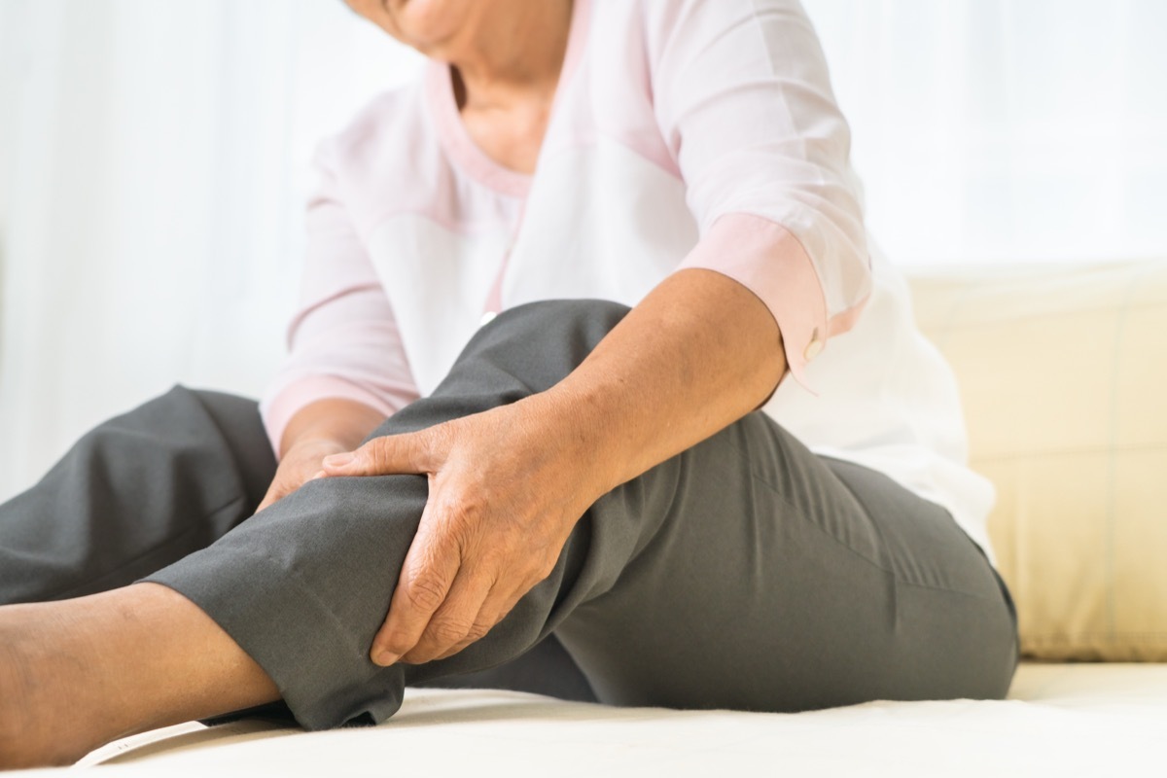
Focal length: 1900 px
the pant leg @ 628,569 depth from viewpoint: 1117 mm.
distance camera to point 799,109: 1293 mm.
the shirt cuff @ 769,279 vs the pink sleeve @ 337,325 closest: The shirt cuff.
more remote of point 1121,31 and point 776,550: Point 1121,31.
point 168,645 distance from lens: 937 mm.
